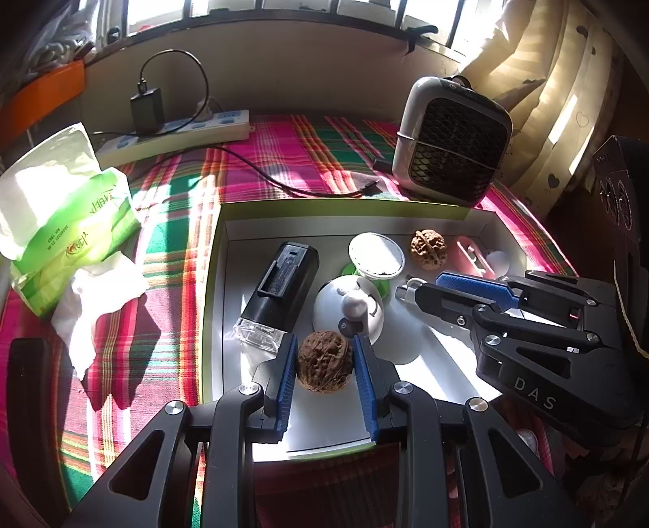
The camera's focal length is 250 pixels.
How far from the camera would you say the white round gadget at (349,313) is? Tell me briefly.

From the lens, the white round gadget at (349,313) is about 128mm away.

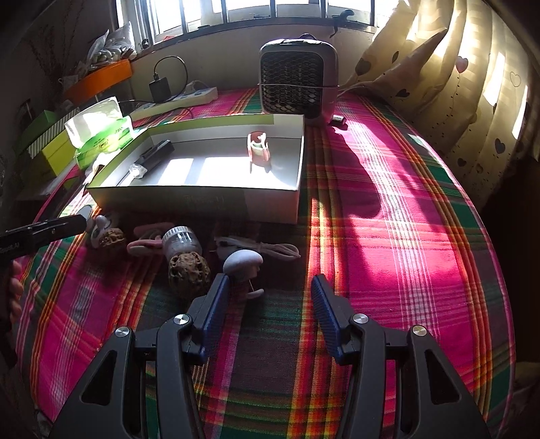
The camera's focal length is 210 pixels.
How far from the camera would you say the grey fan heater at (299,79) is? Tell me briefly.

From the lens, the grey fan heater at (299,79) is about 222mm away.

